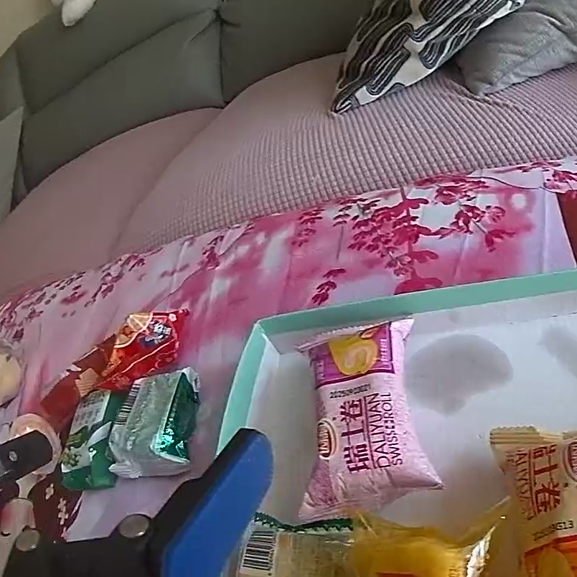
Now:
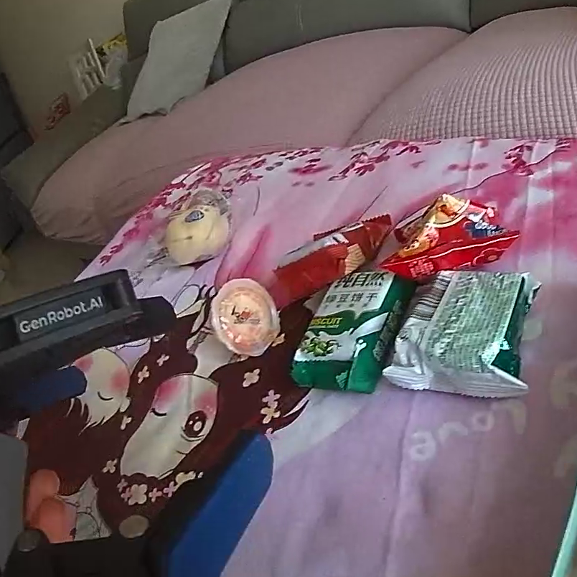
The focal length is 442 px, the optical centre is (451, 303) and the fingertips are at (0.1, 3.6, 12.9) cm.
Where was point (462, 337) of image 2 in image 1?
[141, 434]
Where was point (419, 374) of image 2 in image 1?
[130, 467]
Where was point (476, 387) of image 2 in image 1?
[163, 469]
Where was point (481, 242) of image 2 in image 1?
[151, 351]
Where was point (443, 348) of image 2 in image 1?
[131, 444]
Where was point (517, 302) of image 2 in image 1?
[176, 395]
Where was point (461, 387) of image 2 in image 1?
[156, 471]
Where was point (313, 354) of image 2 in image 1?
[70, 465]
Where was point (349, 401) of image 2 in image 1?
[103, 495]
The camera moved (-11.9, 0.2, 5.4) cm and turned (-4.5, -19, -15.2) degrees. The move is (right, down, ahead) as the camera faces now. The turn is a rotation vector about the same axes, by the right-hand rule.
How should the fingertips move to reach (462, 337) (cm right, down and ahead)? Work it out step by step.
Same point in image 1: (141, 434)
Lens distortion: too large to triangulate
Estimated depth ~ 19.7 cm
Right of the camera = (x - centre x) * depth / focal length = (462 - 451) * 19.7 / 442 = 0.5 cm
Down from the camera = (y - centre y) * depth / focal length = (337 - 303) * 19.7 / 442 = 1.5 cm
Offset = (right, down, depth) - fingertips = (0.5, 1.5, 19.7) - (0.1, 3.6, 12.9) = (0.4, -2.1, 6.8) cm
Would the fingertips close on that exact spot? no
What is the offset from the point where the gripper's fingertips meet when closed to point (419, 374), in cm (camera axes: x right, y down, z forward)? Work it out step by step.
Same point in image 1: (130, 467)
Lens distortion: too large to triangulate
Estimated depth ~ 20.7 cm
Right of the camera = (x - centre x) * depth / focal length = (419 - 451) * 20.7 / 442 = -1.5 cm
Down from the camera = (y - centre y) * depth / focal length = (374 - 303) * 20.7 / 442 = 3.3 cm
Offset = (right, down, depth) - fingertips = (-1.5, 3.3, 20.7) - (0.1, 3.6, 12.9) = (-1.6, -0.3, 7.8) cm
Would the fingertips close on that exact spot? no
